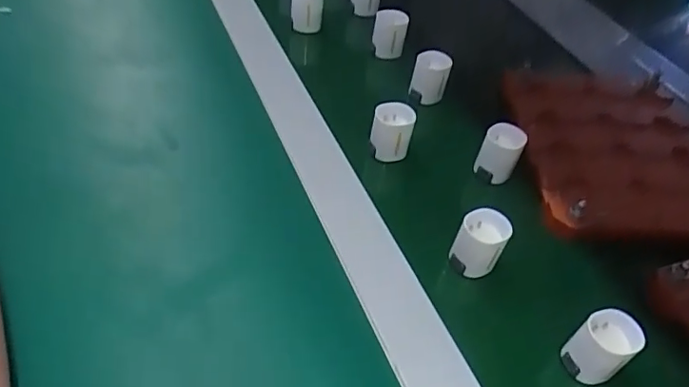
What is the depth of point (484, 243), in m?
0.333
